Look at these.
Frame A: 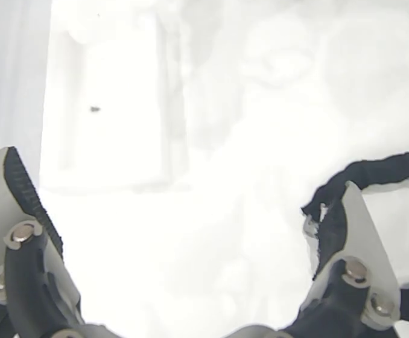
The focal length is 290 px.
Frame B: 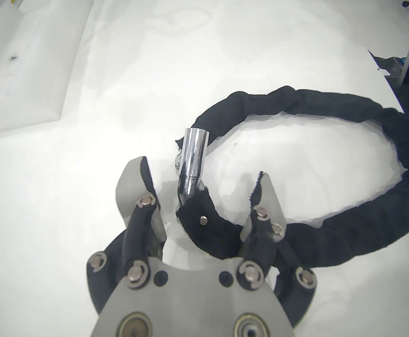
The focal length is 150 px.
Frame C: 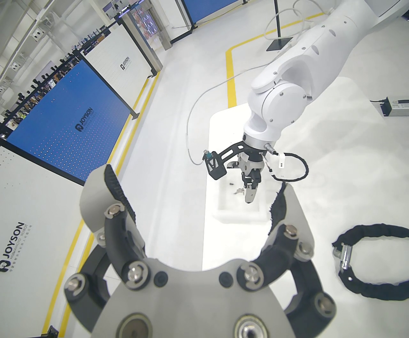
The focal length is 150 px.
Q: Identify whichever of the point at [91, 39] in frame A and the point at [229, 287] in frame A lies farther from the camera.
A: The point at [91, 39] in frame A is the farther one.
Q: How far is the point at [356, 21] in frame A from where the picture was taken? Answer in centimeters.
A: It's 38.4 centimeters away.
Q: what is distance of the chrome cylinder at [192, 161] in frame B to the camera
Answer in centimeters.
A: Estimated at 11.1 centimeters.
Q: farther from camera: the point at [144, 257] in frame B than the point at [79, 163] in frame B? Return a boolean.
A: false
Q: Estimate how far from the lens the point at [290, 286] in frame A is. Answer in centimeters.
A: Close to 30.0 centimeters.
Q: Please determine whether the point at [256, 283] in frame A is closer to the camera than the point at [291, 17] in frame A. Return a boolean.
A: true
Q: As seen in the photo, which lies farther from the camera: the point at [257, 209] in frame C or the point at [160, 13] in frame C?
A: The point at [160, 13] in frame C is further.
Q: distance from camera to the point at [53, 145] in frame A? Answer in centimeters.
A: It's about 36.3 centimeters away.
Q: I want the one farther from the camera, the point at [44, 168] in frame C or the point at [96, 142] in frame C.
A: The point at [96, 142] in frame C lies farther out.
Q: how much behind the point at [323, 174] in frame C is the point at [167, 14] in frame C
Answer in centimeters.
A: The point at [167, 14] in frame C is 324.8 centimeters farther back.
